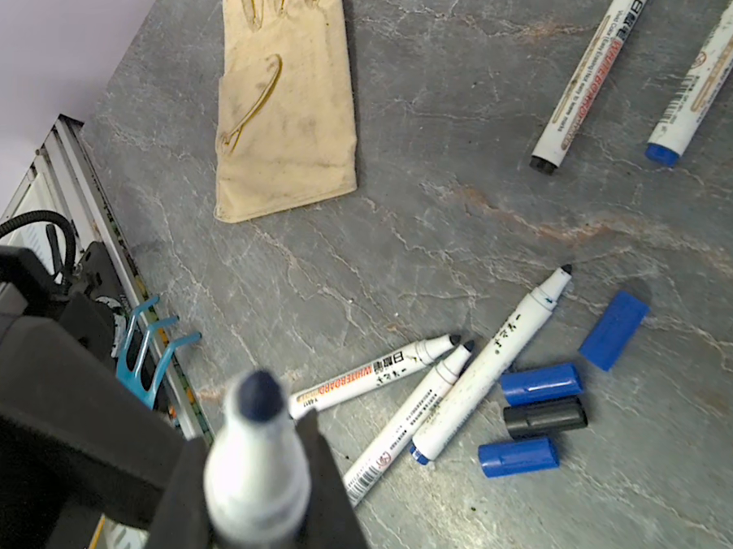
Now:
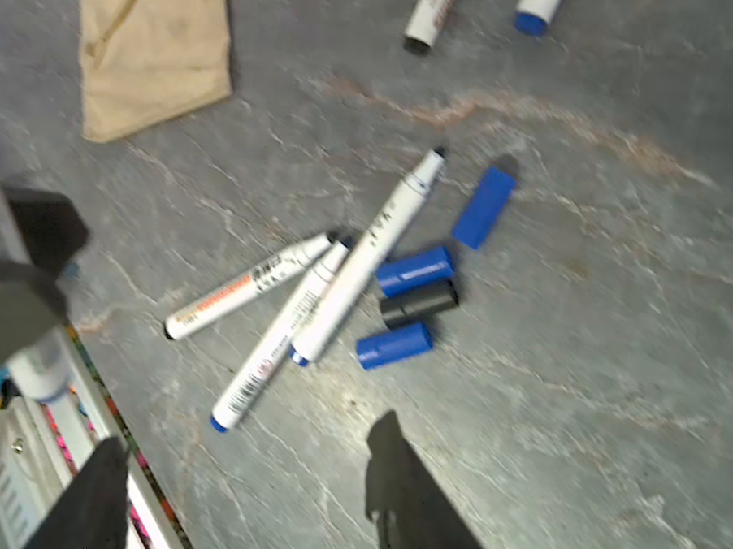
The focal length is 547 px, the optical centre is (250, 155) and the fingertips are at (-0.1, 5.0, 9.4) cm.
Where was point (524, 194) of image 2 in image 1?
[657, 321]
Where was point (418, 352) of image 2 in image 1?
[544, 467]
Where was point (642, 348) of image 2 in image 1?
out of view
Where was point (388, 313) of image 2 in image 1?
[512, 423]
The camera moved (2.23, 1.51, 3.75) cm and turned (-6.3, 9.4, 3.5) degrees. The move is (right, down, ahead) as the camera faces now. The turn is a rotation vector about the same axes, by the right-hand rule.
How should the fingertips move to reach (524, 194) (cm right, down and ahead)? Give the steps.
Match in image 1: (657, 321)
Lens distortion: small, but non-square pixels can throw off triangulation
Estimated depth ≈ 24.1 cm
Right of the camera = (x - centre x) * depth / focal length = (524 - 250) * 24.1 / 547 = 12.1 cm
Down from the camera = (y - centre y) * depth / focal length = (194 - 155) * 24.1 / 547 = 1.7 cm
Offset = (right, down, depth) - fingertips = (12.1, 1.7, 24.1) - (-0.1, 5.0, 9.4) = (12.2, -3.3, 14.7) cm
Between the fingers? no
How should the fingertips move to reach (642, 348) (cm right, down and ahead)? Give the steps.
Match in image 1: out of view, so can't triangulate
Estimated depth ≈ 21.0 cm
Right of the camera ≈ 15.0 cm
Down from the camera ≈ 7.0 cm
Offset = (right, down, depth) - fingertips = (15.0, 7.0, 21.0) - (-0.1, 5.0, 9.4) = (15.1, 2.0, 11.6) cm
Between the fingers? no
